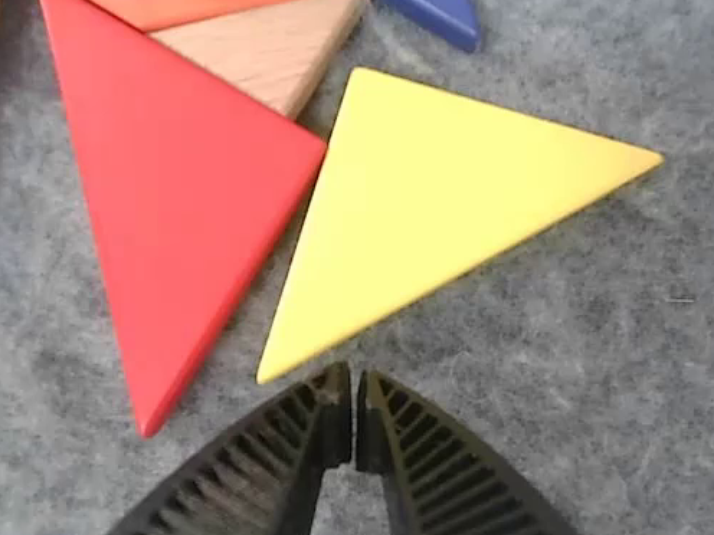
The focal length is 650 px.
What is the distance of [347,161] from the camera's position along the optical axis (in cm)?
13.2

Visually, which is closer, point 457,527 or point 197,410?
point 457,527

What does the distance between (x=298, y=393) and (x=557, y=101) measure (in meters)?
0.08

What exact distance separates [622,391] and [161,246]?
0.10 m

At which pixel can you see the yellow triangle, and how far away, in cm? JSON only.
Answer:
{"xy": [425, 210], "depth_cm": 13.1}

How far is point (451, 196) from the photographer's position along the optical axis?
5.16 inches

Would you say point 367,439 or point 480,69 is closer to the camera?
point 367,439

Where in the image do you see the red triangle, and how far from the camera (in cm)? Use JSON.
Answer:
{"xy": [166, 210], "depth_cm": 13.0}

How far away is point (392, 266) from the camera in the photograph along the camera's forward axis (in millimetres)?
129

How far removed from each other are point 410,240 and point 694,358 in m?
0.07

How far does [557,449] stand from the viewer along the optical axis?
0.13 metres

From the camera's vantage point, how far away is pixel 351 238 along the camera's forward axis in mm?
130

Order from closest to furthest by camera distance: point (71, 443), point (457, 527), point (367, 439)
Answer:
point (457, 527) → point (367, 439) → point (71, 443)

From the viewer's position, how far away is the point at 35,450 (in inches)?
5.32

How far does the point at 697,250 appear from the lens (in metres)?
0.14

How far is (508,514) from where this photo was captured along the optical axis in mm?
88

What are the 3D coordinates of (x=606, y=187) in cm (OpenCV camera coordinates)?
(5.1, -1.6, 13.2)

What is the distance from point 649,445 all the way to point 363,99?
9.2 cm

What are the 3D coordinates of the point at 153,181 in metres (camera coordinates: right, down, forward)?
(-0.040, -0.017, 0.130)
